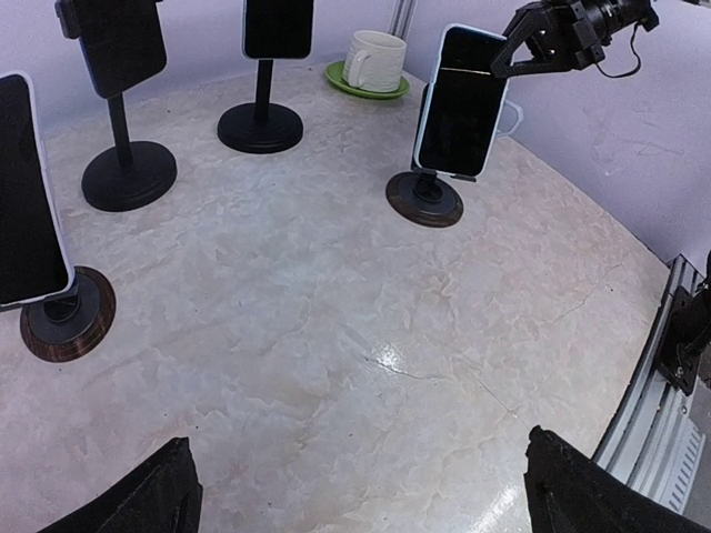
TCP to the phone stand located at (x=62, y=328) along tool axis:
140 mm
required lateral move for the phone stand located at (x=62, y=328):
left
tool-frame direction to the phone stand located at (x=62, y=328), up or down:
down
